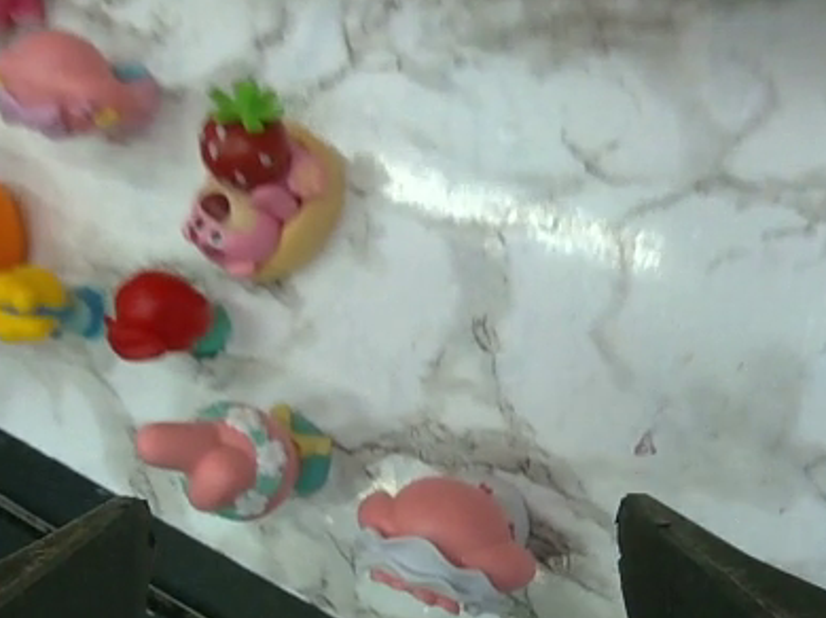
Is the arm lined up on the pink toy at (443, 540), give or take 4.4 centimeters? (yes/no)
no
I need the approach-axis distance from the fingertips to the pink toy at (443, 540). (Unit: cm) Round it.
5 centimeters
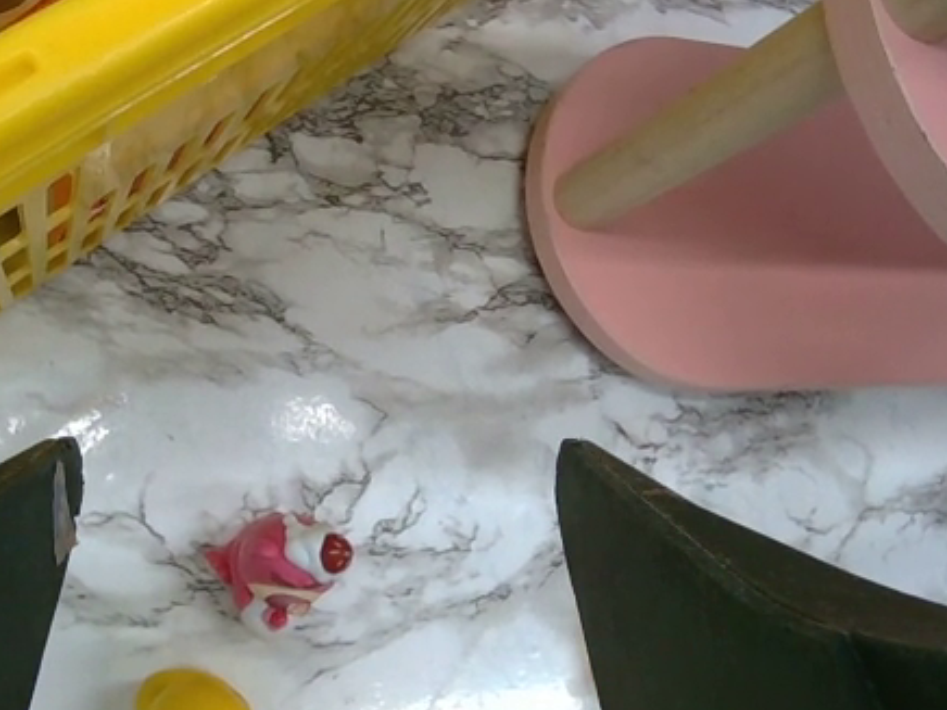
I need the approach-axis distance from the fingertips to the pink strawberry-capped toy at (285, 559). (Unit: cm) Round it.
5 centimeters
